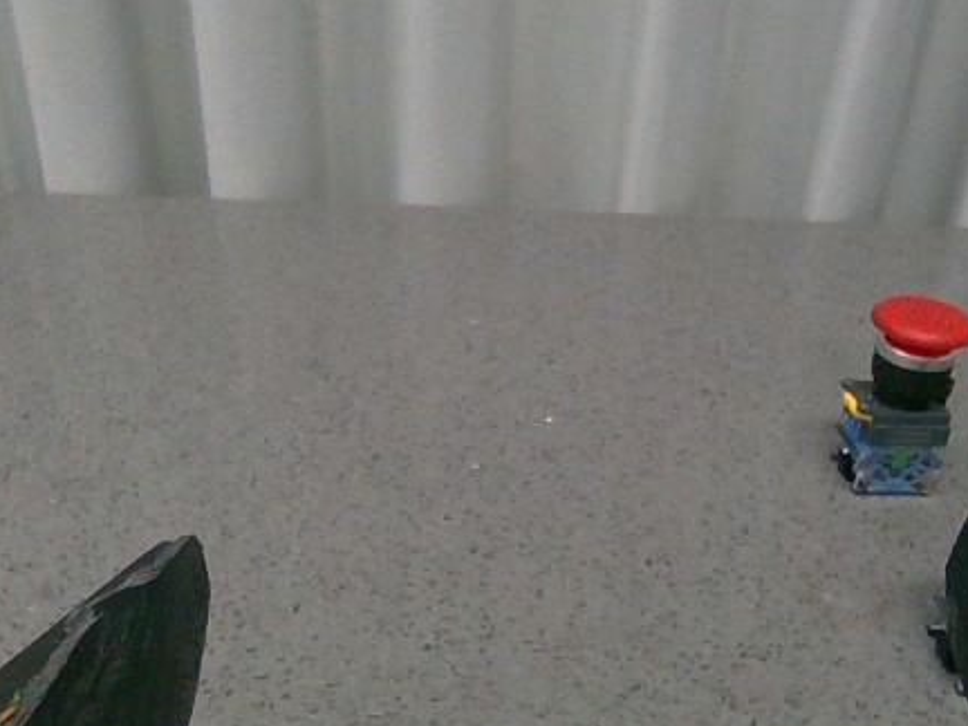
The red-capped button is positioned to the gripper's right.
In this image, the depth of the red-capped button is roughly 13.2 in.
